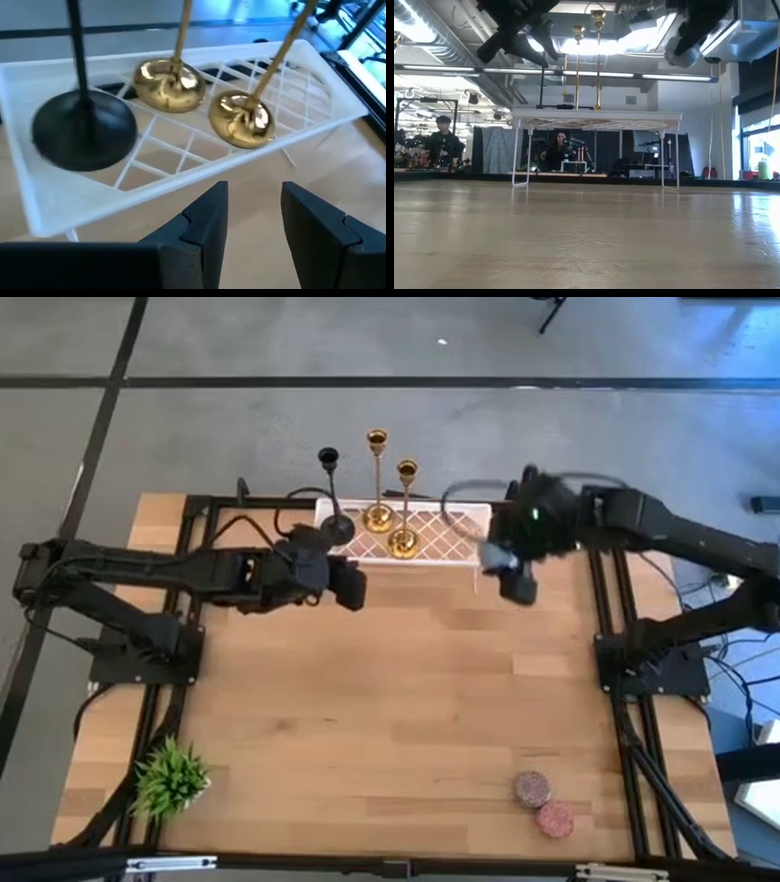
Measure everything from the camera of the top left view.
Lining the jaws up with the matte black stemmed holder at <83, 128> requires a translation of 10.8 cm left and 0.9 cm up.
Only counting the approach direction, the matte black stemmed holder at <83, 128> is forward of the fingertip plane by 6.9 cm.
